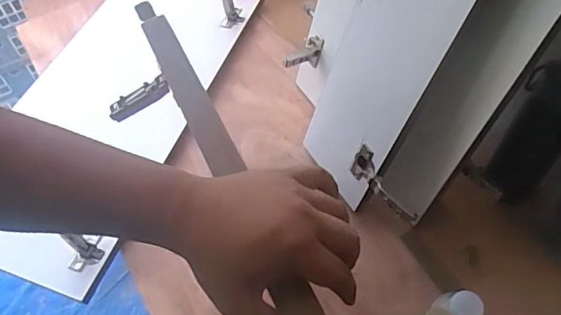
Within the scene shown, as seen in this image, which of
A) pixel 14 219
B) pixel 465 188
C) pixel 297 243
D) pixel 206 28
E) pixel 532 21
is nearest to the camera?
pixel 297 243

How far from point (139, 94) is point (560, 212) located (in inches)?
22.59

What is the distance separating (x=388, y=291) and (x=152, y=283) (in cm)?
34.0

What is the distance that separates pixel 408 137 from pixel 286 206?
341 millimetres

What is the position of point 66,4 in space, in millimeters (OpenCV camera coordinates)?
(-476, -339, 1093)

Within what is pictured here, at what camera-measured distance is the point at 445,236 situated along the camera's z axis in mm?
763

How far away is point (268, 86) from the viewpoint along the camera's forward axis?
3.063 feet

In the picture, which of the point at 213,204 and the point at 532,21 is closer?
the point at 213,204

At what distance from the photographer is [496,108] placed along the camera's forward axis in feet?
1.85

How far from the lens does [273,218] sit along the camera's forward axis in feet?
1.12

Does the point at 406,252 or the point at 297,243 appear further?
the point at 406,252

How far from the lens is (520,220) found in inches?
29.72

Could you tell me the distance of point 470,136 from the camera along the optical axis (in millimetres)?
602

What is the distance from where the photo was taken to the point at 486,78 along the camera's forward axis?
0.55 m

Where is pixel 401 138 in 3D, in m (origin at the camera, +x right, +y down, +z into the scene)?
(0.157, -0.026, 0.650)

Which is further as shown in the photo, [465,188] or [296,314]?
[465,188]

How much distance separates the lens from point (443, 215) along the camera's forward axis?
784 millimetres

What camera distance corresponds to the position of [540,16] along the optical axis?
487mm

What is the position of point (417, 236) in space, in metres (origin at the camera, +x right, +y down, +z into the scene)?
(0.205, 0.118, 0.758)

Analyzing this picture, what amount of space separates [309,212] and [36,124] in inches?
8.54

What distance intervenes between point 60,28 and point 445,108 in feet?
2.73

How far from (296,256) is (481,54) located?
13.20 inches

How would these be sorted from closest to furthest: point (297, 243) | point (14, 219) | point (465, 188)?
point (297, 243), point (14, 219), point (465, 188)
